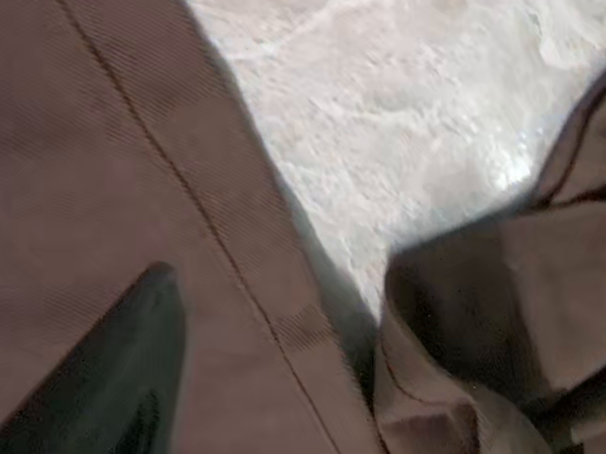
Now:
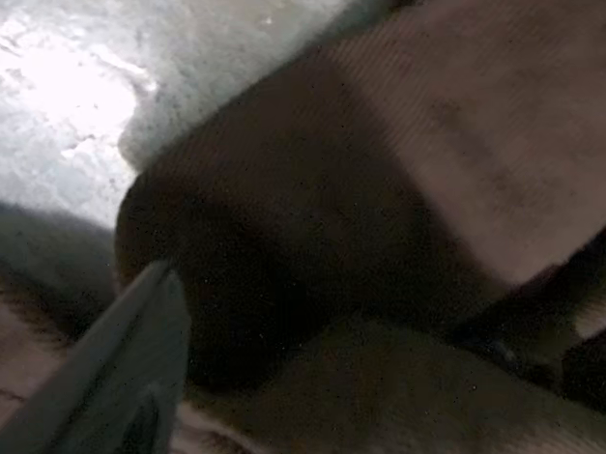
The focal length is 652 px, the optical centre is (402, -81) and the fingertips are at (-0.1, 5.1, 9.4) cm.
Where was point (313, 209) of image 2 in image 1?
[460, 306]
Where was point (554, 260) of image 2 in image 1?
[578, 378]
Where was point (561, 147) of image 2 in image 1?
[599, 309]
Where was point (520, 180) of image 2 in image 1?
[575, 322]
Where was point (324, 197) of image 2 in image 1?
[467, 301]
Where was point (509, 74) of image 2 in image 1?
[585, 261]
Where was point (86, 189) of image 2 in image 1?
[362, 261]
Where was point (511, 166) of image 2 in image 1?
[572, 313]
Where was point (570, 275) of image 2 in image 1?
[581, 393]
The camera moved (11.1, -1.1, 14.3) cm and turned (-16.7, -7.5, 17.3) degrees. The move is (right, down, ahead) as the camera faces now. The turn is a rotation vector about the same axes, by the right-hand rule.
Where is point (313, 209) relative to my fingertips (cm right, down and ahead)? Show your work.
Match in image 1: (460, 306)
Lens distortion: small
Without the rotation = (460, 306) rotated by (16.7, 7.5, -17.3) degrees = (613, 48)
Parallax in x = 613 − 313 = 300 px
Pixels from centre = 613 − 402 = 211 px
Depth = (focal length × move right − pixels from centre × move ahead) / parallax = (652 × 11.1 − 211 × 14.3) / 300 = (7237.2 − 3017.3) / 300 = 4219.9 / 300 = 14.1 cm
Right of the camera ≈ -1.9 cm
Down from the camera ≈ 5.8 cm
From the fingertips = (right, down, depth) − fingertips = (-1.9, 5.8, 14.1) − (-0.1, 5.1, 9.4) = (-1.8, 0.7, 4.7) cm
Between the fingers? no
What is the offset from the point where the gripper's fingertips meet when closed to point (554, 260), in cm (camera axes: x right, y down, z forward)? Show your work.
Match in image 1: (578, 378)
Lens distortion: small, but non-square pixels can throw off triangulation
Estimated depth ≈ 14.6 cm
Right of the camera ≈ 3.4 cm
Down from the camera ≈ 7.1 cm
From the fingertips = (right, down, depth) − fingertips = (3.4, 7.1, 14.6) − (-0.1, 5.1, 9.4) = (3.5, 2.0, 5.2) cm
Between the fingers? no
